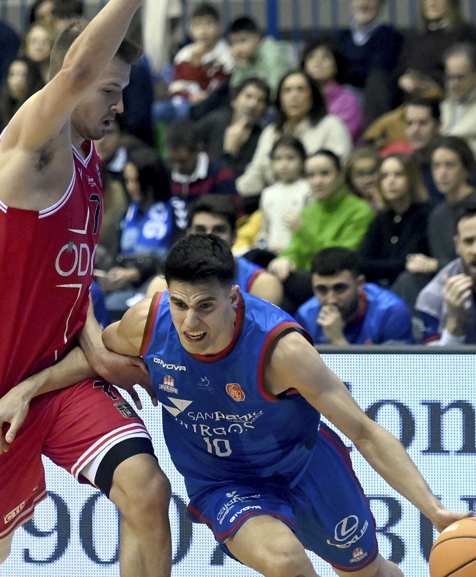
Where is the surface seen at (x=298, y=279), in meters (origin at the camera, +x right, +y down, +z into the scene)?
(0.32, -0.05, 15.29)

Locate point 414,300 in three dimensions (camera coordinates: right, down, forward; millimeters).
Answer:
(914, 63, 15069)

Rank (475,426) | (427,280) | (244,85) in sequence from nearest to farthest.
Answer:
(475,426) → (427,280) → (244,85)

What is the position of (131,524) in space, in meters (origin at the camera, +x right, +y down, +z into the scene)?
(-0.30, 0.67, 8.30)

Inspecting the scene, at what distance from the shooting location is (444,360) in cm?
1284

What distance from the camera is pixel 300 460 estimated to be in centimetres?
891

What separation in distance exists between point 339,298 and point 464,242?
0.65 meters

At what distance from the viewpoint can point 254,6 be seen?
21.4 metres

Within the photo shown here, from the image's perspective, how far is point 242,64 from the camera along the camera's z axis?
19623 mm

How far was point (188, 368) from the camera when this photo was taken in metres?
8.63

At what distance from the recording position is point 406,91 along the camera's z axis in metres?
18.4

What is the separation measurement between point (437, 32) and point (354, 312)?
480cm

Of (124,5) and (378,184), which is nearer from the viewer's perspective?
(124,5)

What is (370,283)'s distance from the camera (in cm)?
1523

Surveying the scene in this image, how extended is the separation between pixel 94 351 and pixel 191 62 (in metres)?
11.5

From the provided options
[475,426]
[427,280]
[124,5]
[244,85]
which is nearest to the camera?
[124,5]

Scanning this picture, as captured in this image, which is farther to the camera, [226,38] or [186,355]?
[226,38]

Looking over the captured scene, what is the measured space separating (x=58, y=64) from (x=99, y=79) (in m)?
0.42

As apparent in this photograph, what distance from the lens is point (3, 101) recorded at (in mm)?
18432

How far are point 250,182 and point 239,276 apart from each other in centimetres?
487

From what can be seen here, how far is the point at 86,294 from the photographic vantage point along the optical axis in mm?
8788

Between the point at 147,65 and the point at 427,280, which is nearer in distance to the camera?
the point at 427,280

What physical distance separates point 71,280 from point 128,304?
737cm
